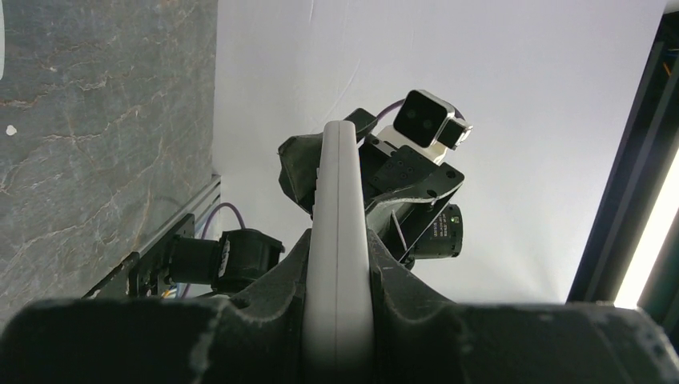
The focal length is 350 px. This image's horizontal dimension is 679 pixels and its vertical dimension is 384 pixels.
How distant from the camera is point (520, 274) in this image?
0.901m

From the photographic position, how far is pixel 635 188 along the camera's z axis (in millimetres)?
1917

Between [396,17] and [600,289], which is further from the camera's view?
[600,289]

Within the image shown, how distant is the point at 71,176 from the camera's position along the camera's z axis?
0.266m

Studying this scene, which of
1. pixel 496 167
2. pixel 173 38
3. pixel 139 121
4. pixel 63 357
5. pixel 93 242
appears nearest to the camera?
pixel 63 357

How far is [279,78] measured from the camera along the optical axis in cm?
71.1

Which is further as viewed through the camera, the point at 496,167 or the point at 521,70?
the point at 496,167

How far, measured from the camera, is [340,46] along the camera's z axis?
705 millimetres

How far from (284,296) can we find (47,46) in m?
0.270

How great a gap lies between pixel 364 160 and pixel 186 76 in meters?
0.338

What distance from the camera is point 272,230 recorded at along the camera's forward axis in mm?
807

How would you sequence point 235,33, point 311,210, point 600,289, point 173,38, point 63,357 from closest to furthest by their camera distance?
point 63,357
point 311,210
point 173,38
point 235,33
point 600,289

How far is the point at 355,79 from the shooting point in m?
0.726

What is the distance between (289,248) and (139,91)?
0.527m

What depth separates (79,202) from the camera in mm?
279

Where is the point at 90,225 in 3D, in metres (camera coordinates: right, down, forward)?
(-0.221, 0.029, 0.298)

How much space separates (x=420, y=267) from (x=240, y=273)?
0.545m

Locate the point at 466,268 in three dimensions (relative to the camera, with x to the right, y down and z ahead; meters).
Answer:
(0.311, 0.196, 0.882)

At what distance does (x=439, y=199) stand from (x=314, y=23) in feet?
1.833

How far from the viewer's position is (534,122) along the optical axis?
785mm

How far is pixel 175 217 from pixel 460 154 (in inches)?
23.68

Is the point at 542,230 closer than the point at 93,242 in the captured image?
No

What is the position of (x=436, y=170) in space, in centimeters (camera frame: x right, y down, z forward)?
(7.2, -1.7, 27.1)
